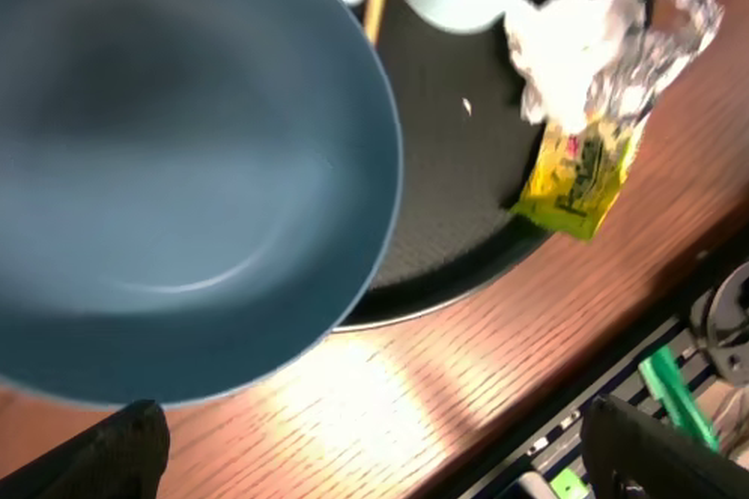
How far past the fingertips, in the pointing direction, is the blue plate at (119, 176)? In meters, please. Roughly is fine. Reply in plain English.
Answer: Roughly 0.15 meters ahead of the tips.
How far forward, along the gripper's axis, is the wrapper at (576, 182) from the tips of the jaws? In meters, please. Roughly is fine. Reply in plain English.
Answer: About 0.18 meters.
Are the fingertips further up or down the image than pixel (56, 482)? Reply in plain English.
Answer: In the image, the fingertips appear further up.
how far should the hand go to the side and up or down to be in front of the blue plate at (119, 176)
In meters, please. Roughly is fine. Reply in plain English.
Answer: Shift it 0.12 meters left and 0.00 meters up.
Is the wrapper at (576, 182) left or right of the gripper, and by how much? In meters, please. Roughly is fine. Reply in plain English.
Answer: Best guess: 0.11 meters right.
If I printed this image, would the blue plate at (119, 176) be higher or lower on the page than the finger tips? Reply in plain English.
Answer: In the image, the blue plate at (119, 176) appears higher than the finger tips.
